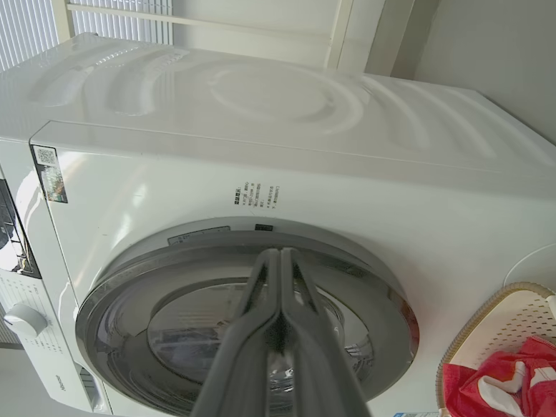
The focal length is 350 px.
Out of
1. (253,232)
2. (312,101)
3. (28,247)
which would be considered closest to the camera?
(253,232)

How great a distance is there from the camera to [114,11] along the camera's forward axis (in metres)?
1.096

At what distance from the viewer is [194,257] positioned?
39.0 cm

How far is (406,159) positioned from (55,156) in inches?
15.95

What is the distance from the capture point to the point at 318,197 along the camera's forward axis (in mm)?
400

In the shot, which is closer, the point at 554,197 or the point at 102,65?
the point at 554,197

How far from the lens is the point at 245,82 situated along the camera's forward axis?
0.576 m

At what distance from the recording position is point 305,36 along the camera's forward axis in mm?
1169

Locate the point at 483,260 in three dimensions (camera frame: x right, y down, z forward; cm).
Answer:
(27.1, 6.9, 46.7)

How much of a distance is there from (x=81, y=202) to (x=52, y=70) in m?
0.254

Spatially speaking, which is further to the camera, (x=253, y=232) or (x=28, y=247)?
(x=28, y=247)

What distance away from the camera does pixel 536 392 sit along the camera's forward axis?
420 millimetres

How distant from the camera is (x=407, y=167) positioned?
16.40 inches

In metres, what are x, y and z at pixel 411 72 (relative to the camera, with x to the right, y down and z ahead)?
(0.410, -0.419, 1.074)

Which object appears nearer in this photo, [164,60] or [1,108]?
[1,108]

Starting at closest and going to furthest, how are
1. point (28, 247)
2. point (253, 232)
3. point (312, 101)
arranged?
point (253, 232) < point (28, 247) < point (312, 101)

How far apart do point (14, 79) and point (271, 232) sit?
16.61 inches

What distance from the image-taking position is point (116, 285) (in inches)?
16.42

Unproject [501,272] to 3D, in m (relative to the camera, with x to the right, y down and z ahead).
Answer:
(0.305, 0.088, 0.482)

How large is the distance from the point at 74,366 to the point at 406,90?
0.793 meters

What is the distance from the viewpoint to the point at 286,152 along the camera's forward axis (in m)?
0.405

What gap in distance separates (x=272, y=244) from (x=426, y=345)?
1.225 feet

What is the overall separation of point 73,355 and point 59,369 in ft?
0.214
